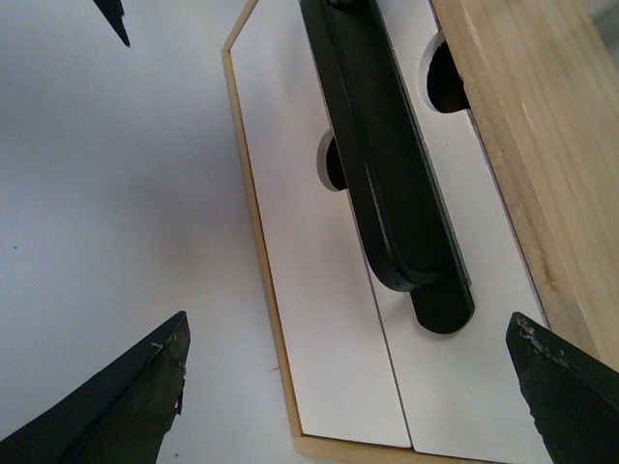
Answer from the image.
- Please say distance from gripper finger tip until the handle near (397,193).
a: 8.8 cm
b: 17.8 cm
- a
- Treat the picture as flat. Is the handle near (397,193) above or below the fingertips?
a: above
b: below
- a
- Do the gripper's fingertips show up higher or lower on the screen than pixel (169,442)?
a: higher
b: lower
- a
